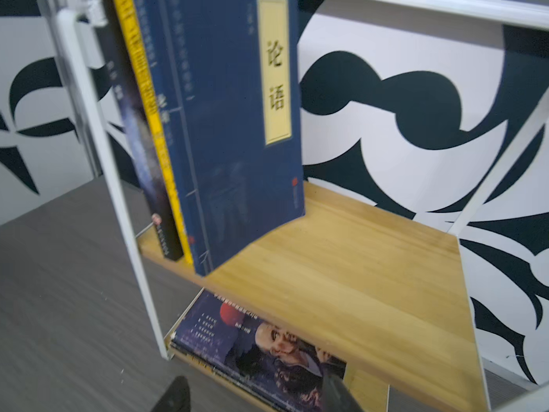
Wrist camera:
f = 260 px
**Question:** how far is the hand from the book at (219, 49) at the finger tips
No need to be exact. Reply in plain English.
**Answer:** 18 centimetres from the fingertips.

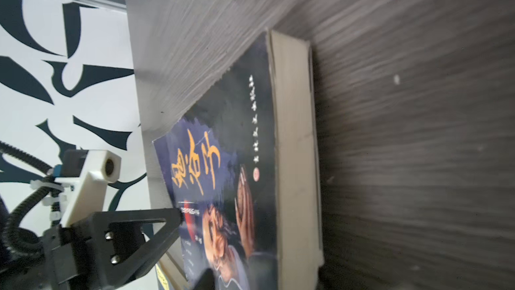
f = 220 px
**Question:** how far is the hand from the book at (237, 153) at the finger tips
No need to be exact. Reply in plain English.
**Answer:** 5 centimetres from the fingertips.

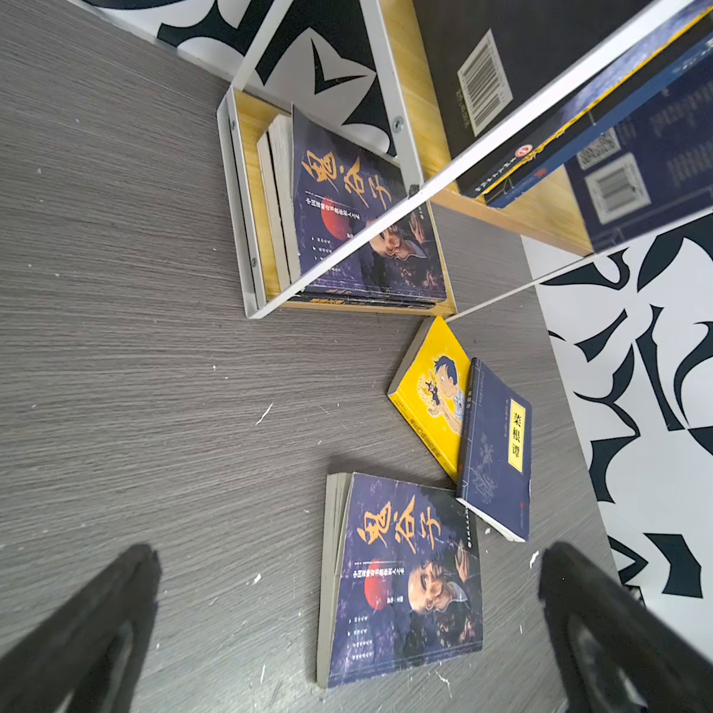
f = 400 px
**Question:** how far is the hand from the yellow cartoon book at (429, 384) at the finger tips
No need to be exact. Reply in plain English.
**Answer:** 40 centimetres from the fingertips.

